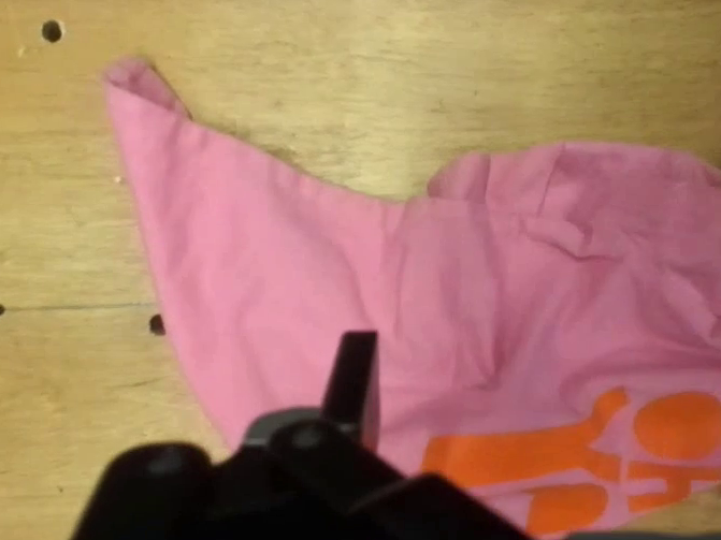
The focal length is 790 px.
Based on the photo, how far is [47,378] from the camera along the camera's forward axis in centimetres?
36.2

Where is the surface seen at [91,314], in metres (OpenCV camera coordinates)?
(-0.116, 0.019, 0.359)

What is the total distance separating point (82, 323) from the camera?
1.179 ft

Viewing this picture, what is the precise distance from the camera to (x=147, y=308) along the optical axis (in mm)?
356

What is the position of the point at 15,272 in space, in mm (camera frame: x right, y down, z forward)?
(-149, 1, 361)

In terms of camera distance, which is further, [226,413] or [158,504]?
[226,413]

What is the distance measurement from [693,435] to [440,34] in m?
0.198

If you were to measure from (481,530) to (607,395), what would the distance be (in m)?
0.238

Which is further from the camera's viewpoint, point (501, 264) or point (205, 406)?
point (205, 406)

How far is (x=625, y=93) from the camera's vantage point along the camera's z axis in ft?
1.081

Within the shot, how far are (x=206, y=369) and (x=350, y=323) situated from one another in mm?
65

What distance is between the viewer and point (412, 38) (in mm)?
337

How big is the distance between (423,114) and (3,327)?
0.675ft

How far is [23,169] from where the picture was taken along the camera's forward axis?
35.8 cm

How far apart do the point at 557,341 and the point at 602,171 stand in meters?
0.073

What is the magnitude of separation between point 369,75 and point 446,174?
2.15 inches

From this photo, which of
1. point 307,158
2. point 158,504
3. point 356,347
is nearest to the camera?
point 158,504

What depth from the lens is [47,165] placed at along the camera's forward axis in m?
0.357

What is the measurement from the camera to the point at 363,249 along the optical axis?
0.334m

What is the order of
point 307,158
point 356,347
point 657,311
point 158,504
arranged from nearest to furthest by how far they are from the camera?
point 158,504
point 356,347
point 657,311
point 307,158

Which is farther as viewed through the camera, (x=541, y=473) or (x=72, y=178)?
(x=72, y=178)

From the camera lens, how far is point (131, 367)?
35.8cm

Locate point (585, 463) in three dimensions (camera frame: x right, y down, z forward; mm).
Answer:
(91, 79, 315)
